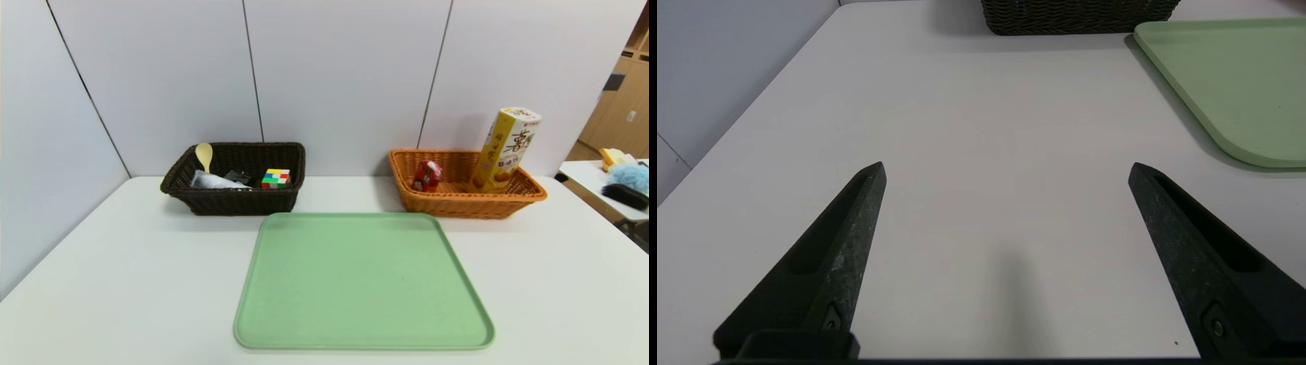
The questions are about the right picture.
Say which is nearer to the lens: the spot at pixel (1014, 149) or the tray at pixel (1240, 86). spot at pixel (1014, 149)
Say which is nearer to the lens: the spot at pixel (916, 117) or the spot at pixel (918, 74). spot at pixel (916, 117)
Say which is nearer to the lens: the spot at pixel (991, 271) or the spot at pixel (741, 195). spot at pixel (991, 271)
